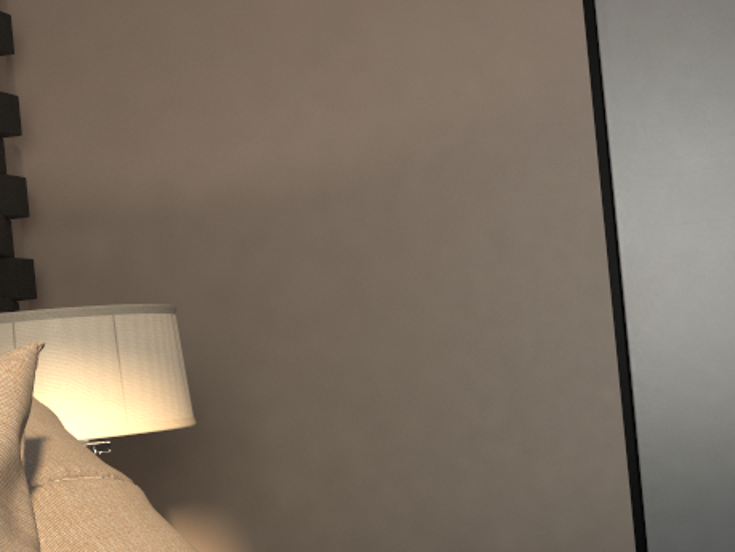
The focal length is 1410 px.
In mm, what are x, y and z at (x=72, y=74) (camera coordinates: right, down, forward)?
(-738, -510, 3742)

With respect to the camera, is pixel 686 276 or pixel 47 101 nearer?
pixel 686 276

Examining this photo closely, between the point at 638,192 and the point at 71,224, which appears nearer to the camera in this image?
the point at 638,192

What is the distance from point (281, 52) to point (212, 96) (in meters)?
0.21

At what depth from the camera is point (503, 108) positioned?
3.51m

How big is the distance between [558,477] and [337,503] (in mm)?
560

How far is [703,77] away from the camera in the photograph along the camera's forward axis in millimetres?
3467

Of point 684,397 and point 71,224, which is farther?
point 71,224

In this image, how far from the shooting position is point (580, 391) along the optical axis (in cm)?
344

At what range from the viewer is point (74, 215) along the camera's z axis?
3724 millimetres

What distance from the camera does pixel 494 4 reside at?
3529mm

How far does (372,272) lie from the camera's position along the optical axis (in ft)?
11.7

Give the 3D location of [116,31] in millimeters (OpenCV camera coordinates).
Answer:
(-627, -619, 3723)

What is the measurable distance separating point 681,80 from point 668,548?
3.84 feet

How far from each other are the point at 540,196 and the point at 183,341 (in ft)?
3.20

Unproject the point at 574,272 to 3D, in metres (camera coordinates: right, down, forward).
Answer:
(0.51, -0.01, 3.46)

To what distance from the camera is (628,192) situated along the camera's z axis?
3.49 meters

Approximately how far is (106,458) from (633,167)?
152 centimetres

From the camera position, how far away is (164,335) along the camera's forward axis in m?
2.61

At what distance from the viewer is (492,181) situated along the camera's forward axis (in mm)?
3509

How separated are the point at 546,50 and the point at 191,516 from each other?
147cm
